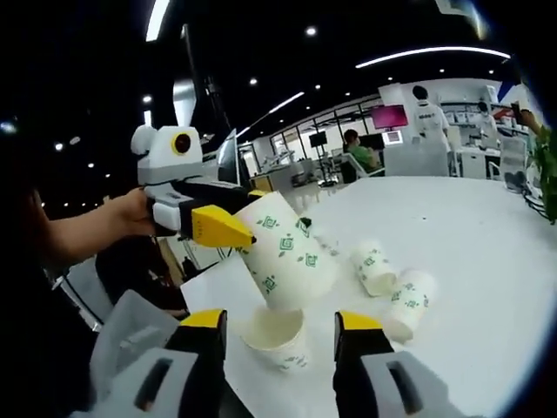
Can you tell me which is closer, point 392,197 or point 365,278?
point 365,278

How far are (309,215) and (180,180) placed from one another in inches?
24.33

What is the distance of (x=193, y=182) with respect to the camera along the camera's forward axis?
0.644ft

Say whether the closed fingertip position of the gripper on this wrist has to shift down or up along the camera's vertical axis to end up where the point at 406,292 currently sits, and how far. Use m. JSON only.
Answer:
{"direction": "down", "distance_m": 0.032}

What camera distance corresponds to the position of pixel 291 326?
0.578 ft

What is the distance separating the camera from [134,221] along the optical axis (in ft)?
0.580

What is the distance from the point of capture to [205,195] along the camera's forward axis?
202 mm

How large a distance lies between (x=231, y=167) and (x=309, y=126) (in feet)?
18.023

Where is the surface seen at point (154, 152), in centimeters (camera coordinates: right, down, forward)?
(-13.1, -7.6, 15.0)

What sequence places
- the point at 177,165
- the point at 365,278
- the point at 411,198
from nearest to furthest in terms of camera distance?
the point at 177,165 < the point at 365,278 < the point at 411,198

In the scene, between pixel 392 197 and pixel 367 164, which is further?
pixel 367 164

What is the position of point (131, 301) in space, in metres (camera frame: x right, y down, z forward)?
(-0.265, 0.138, 0.229)

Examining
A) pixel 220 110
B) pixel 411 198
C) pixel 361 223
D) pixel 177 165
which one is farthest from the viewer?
pixel 220 110

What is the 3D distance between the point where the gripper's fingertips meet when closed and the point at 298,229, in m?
0.053

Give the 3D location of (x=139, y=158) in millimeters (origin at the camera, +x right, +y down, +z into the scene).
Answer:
(-161, -76, 157)

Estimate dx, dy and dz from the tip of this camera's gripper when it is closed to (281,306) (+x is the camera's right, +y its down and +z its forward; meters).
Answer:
(-0.010, 0.007, 0.002)

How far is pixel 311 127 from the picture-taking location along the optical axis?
515.1 cm

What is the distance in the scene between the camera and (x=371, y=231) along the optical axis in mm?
475

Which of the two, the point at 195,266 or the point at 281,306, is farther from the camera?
the point at 195,266

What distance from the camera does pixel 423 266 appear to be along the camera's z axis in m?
0.277

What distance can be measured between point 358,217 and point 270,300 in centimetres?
54.4

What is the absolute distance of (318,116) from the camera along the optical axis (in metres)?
4.979

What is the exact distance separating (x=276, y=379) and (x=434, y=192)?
831 millimetres

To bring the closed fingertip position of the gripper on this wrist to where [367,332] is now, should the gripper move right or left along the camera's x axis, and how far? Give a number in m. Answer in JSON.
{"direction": "right", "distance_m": 0.034}

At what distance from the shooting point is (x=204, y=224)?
121 mm

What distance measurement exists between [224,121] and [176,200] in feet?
2.224

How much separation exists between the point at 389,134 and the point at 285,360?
127.45 inches
